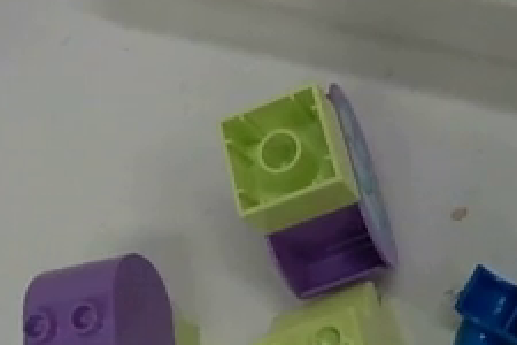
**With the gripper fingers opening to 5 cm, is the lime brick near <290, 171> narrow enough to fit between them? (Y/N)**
Y

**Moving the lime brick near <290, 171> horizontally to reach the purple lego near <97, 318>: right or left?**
Left

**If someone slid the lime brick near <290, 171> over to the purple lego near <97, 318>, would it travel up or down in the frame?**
Down

